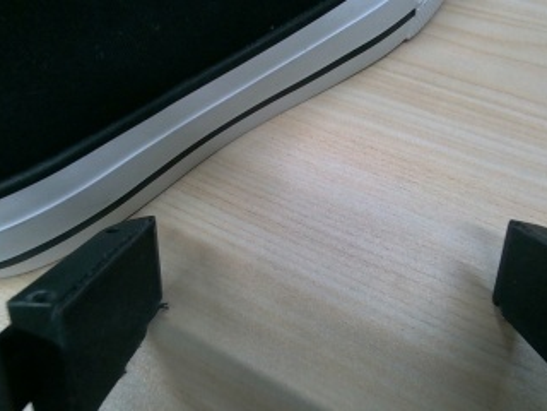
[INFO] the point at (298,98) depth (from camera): 15.1 cm
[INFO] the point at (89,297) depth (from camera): 6.4 cm
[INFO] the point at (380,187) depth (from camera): 13.3 cm
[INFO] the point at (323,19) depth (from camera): 13.6 cm
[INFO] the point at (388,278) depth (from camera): 11.9 cm
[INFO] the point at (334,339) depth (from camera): 11.3 cm
